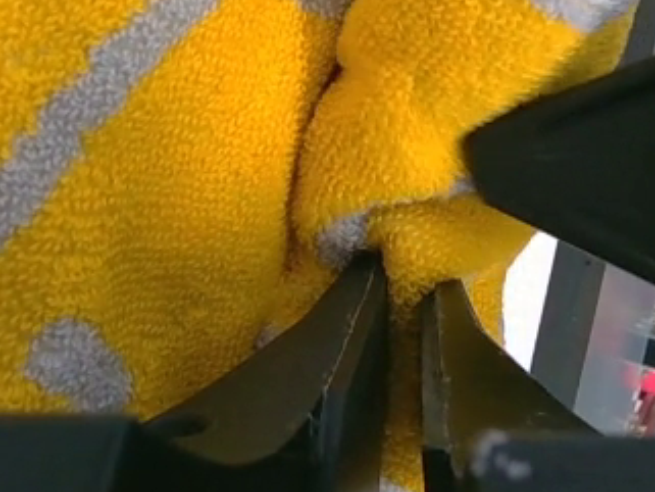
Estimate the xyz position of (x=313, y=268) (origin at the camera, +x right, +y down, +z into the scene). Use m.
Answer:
(-0.002, 0.004, 0.143)

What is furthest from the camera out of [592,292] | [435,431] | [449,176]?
[592,292]

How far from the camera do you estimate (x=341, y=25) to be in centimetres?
13.3

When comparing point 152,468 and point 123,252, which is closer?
point 152,468

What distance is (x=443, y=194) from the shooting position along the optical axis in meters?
0.129

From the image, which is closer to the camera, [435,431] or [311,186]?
[435,431]

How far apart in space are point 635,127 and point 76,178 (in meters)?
0.076

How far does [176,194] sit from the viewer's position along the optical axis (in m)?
0.113

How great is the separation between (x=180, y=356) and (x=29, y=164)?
0.044m

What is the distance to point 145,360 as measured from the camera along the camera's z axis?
120mm

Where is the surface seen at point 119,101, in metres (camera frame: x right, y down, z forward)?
(-0.025, -0.018, 0.101)

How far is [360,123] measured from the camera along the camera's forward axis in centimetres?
12.4

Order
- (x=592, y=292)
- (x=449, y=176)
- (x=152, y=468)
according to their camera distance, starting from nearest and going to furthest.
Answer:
(x=152, y=468)
(x=449, y=176)
(x=592, y=292)

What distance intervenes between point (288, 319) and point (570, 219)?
0.053 metres

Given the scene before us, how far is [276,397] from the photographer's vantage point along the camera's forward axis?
0.086m

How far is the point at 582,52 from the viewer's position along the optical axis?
114 mm

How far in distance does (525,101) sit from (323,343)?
0.049 metres

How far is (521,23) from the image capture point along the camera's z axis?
0.110m

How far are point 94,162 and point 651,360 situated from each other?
0.825 m

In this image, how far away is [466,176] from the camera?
129mm

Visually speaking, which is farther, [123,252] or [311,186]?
[311,186]

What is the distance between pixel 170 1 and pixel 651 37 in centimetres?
39.0

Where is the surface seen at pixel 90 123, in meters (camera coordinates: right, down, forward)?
(-0.028, -0.015, 0.098)
